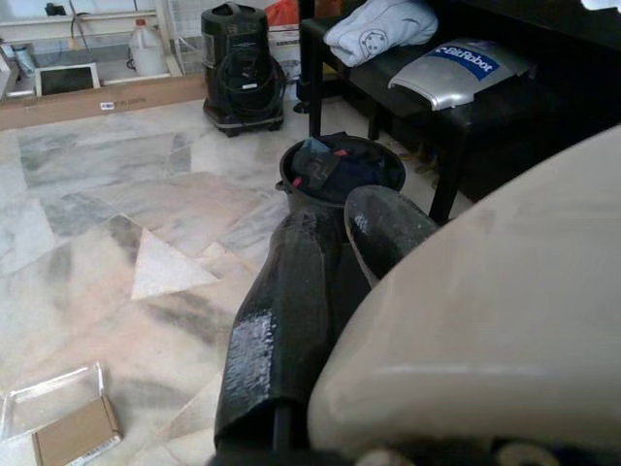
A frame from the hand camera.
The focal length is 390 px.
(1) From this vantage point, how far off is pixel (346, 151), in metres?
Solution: approximately 0.957 metres
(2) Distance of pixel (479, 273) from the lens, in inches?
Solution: approximately 2.9 inches
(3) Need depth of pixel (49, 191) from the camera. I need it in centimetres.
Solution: approximately 128.3 centimetres
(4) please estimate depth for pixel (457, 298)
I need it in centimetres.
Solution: approximately 7.4 centimetres
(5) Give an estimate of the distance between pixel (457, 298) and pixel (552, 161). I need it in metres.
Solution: approximately 0.035 metres
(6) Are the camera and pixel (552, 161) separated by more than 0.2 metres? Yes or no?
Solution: no
